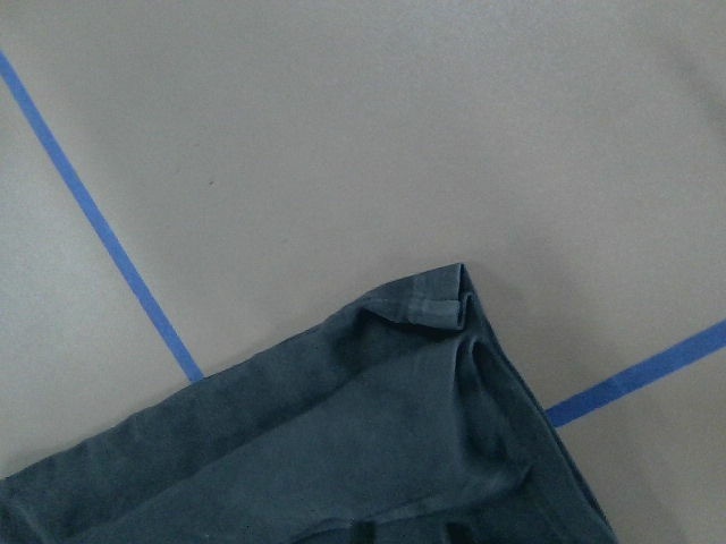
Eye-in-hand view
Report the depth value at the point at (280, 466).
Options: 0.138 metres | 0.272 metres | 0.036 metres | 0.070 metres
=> 0.272 metres
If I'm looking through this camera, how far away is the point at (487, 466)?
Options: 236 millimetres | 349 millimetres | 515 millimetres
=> 236 millimetres
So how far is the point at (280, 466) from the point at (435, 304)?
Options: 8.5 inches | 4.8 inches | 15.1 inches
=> 4.8 inches
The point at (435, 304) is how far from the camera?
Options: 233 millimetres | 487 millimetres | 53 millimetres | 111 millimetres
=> 233 millimetres
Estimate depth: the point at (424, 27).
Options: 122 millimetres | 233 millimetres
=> 233 millimetres
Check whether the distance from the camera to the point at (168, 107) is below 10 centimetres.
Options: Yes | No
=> No
